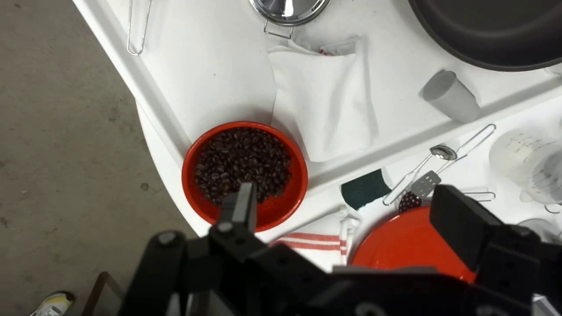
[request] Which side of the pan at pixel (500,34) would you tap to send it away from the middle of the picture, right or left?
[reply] left
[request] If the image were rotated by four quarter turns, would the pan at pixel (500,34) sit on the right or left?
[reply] right
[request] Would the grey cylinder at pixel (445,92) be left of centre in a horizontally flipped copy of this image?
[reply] yes
